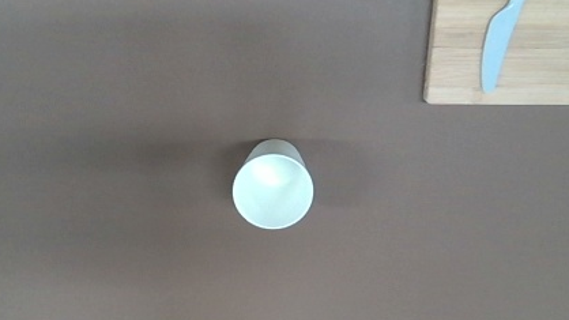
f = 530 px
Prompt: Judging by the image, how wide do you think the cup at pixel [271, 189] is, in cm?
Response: 8 cm

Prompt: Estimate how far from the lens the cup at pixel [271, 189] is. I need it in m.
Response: 0.51 m

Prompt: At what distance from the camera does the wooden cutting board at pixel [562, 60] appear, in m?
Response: 0.50 m

